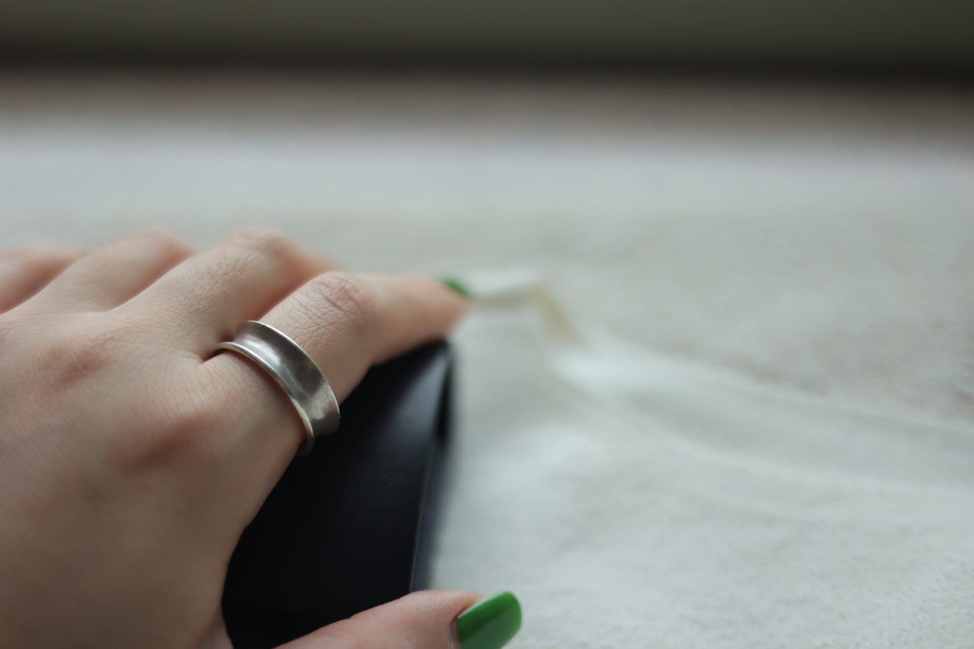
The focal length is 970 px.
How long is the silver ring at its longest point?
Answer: 0.8 inches.
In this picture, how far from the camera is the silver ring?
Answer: 5.7 inches.
